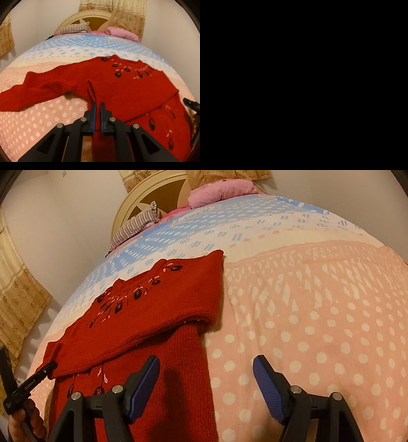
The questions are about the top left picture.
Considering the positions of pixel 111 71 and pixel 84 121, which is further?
pixel 111 71

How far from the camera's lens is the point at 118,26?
4.084ft

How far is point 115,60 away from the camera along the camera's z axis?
1.013 ft

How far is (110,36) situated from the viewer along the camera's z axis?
0.921 meters

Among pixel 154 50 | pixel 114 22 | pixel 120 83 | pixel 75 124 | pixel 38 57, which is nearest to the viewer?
pixel 75 124

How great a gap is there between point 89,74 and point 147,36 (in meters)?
2.134

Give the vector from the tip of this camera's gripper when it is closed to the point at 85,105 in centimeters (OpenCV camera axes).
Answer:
(-2.5, 0.8, 2.5)

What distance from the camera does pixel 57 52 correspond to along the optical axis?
1.179 feet

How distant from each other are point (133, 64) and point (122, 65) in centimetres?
6.9

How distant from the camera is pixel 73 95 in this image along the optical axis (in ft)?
0.559

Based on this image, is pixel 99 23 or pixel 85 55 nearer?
pixel 85 55

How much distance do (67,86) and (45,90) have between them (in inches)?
2.59

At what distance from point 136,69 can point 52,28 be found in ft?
6.876

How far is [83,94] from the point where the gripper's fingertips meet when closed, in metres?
0.045

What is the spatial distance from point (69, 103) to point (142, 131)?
146 mm

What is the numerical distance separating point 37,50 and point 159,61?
993 millimetres

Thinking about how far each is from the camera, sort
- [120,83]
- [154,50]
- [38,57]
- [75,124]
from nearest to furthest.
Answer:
[75,124] → [120,83] → [38,57] → [154,50]

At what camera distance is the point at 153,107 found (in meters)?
0.143

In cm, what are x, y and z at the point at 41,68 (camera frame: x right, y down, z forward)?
(-22.6, -6.7, 24.5)

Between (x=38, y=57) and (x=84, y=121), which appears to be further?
(x=38, y=57)

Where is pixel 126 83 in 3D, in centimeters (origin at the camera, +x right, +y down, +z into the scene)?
(8.0, -0.3, 20.0)

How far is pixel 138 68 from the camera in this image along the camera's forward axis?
288 millimetres

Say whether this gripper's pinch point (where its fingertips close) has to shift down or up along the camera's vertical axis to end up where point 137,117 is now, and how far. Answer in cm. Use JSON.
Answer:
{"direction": "down", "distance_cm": 3.1}

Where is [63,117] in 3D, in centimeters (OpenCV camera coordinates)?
(-6.6, 6.4, 12.9)

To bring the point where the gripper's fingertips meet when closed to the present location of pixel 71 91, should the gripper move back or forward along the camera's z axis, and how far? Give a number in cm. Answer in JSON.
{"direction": "forward", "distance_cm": 2.9}

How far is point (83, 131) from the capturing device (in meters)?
0.065

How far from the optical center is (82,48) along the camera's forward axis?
401mm
